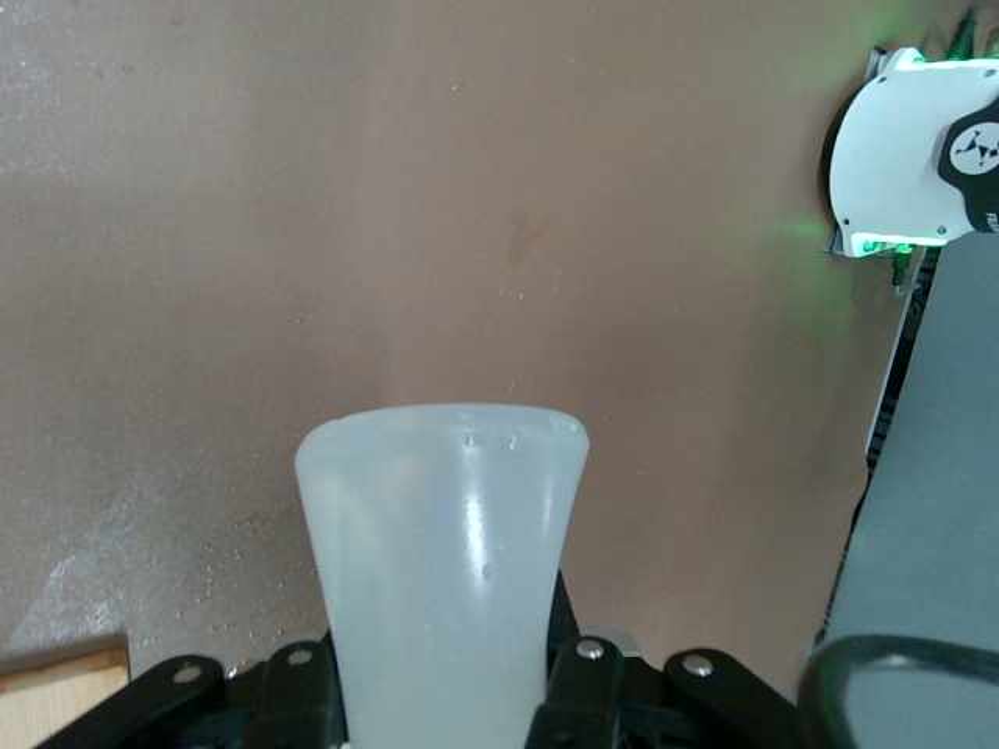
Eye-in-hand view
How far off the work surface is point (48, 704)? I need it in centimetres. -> approximately 1.8 cm
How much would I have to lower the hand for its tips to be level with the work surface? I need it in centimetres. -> approximately 22.7 cm
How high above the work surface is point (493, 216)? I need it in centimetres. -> approximately 0.0 cm
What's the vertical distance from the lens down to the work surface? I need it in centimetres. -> approximately 34.6 cm
